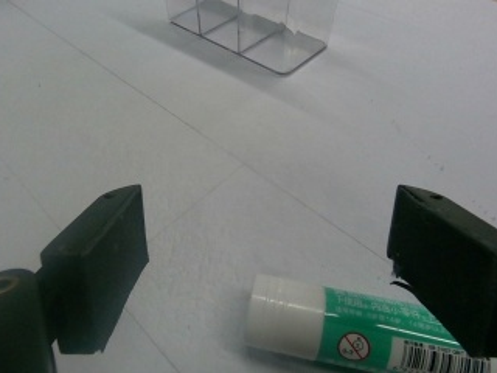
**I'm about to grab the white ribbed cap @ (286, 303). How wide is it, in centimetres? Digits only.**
2.6

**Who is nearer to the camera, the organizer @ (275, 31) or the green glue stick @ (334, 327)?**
green glue stick

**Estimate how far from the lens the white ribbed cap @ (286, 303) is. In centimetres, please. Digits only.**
12.1

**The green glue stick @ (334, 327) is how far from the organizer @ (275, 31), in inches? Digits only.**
7.2

